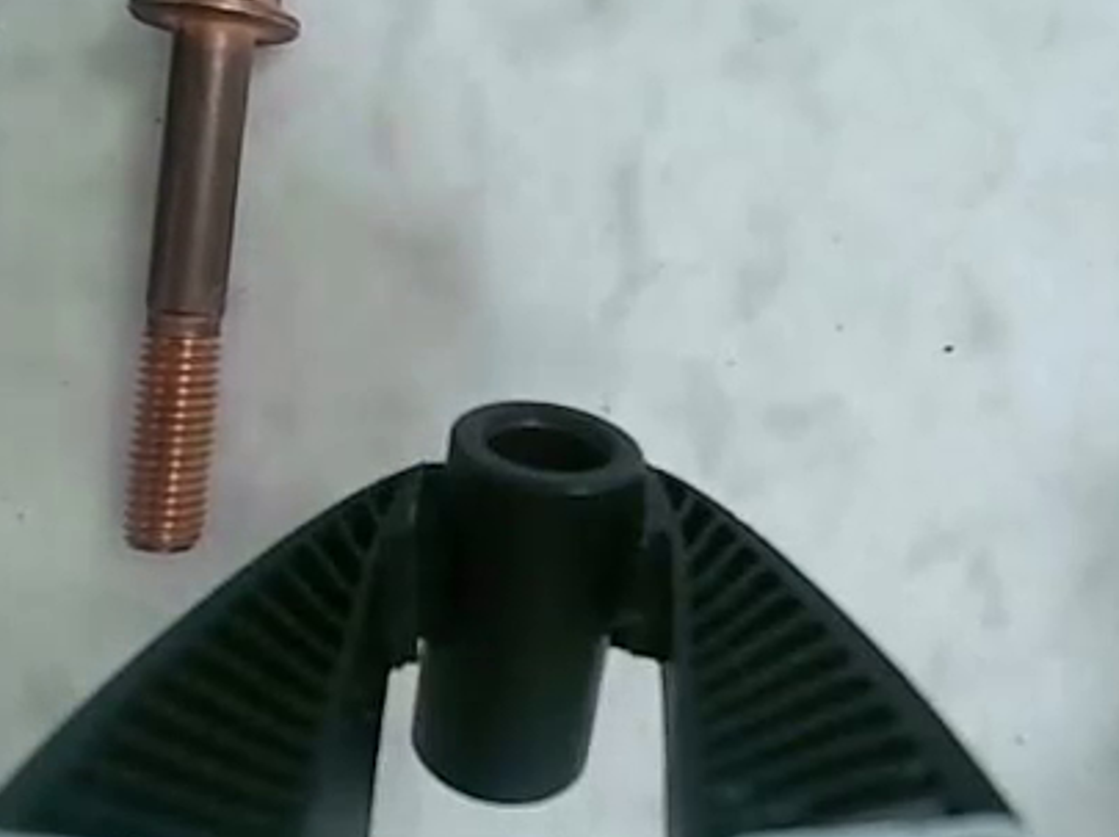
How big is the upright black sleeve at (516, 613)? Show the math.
Physical size ~ 4.0 cm
Edge pixels: (478, 797), (560, 407)
Size in the image = sqrt((560 - 478)**2 + (797 - 407)**2) = 399 px
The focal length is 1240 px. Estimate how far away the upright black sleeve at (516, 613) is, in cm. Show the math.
Distance from the camera = focal length * physical size / size in the image = 1240 * 4.0 / 399 = 12.4 cm
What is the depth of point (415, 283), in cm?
15.8
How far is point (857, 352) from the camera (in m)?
0.16
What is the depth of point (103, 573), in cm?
15.5
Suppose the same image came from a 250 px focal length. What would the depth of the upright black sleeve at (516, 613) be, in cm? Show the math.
Distance from the camera = focal length * physical size / size in the image = 250 * 4.0 / 399 = 2.5 cm
